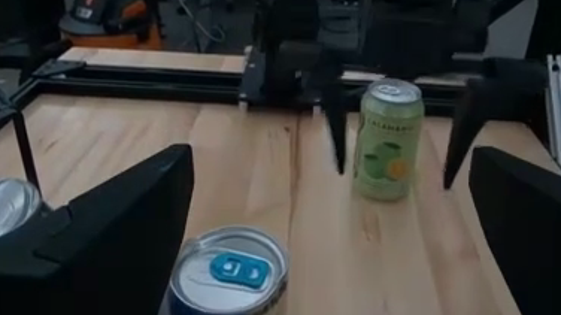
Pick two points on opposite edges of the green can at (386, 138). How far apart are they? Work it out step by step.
True size ≈ 6.2 cm
Edges: (358, 135), (417, 143)
Size in the image = sqrt((417 - 358)^2 + (143 - 135)^2) = 60 px
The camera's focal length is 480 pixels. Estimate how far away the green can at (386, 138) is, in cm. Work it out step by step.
Distance = focal length * true size / size in the image = 480 * 6.2 / 60 = 49.6 cm
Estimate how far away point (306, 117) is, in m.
0.70
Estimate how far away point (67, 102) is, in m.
0.72
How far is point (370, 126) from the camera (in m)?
0.50
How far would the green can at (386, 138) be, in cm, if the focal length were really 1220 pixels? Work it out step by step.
Distance = focal length * true size / size in the image = 1220 * 6.2 / 60 = 126.1 cm
